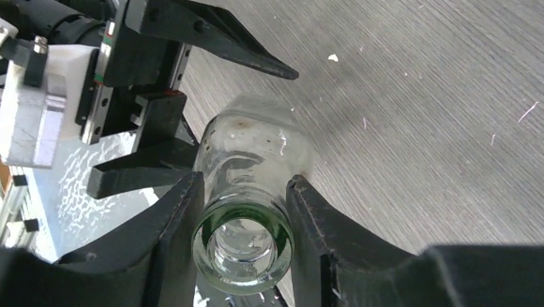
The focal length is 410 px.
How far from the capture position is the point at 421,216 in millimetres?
313

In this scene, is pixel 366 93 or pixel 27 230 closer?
pixel 366 93

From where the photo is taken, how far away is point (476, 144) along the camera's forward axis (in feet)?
0.937

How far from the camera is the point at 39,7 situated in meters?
0.274

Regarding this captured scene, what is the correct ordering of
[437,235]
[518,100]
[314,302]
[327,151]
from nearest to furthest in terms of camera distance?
[314,302], [518,100], [437,235], [327,151]

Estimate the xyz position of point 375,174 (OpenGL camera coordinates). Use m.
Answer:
(0.084, -0.017, -0.335)

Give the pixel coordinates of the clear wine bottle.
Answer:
(243, 241)

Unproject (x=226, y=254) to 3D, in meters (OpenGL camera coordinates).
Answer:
(-0.014, -0.031, -0.126)

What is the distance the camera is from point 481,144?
0.283 meters

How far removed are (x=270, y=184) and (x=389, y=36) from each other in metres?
0.228

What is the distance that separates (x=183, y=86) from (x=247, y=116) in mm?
335

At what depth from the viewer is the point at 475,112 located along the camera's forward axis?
284mm

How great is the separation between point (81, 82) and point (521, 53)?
0.274 metres

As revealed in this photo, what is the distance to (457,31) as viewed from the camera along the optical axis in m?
0.289

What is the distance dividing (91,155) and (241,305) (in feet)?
1.247

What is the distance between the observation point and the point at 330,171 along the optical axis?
1.191 ft

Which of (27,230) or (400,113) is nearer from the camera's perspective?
(400,113)

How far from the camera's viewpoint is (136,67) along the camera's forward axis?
9.72 inches
